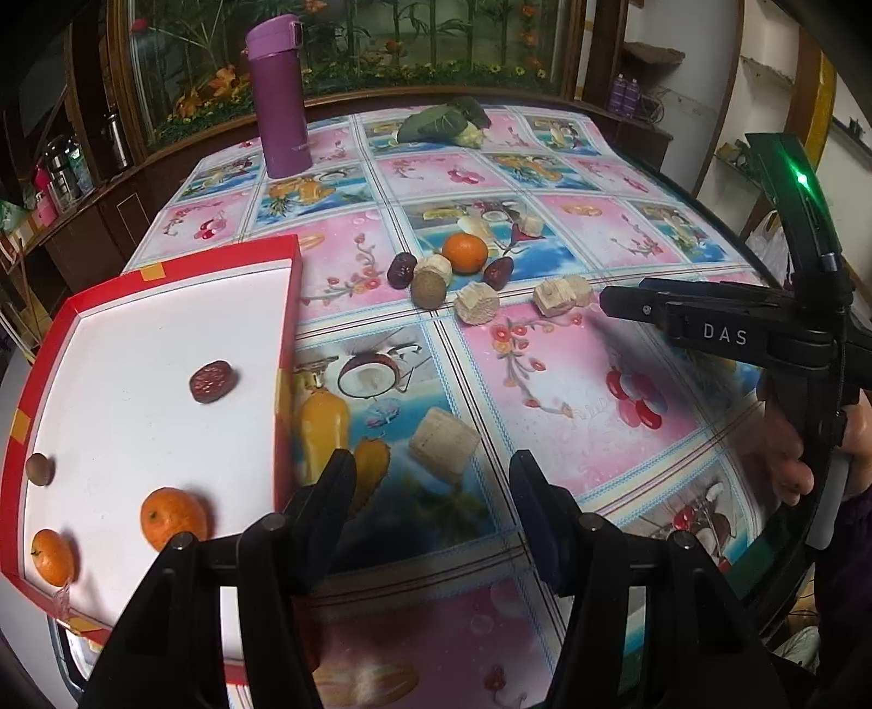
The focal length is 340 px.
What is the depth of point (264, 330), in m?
0.192
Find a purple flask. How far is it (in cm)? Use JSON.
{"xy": [279, 128], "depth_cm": 29.9}
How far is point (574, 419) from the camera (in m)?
0.166
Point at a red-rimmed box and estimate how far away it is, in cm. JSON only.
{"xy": [192, 313], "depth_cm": 19.6}
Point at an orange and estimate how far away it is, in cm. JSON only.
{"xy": [464, 250], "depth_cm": 21.2}
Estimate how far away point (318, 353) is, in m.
0.188
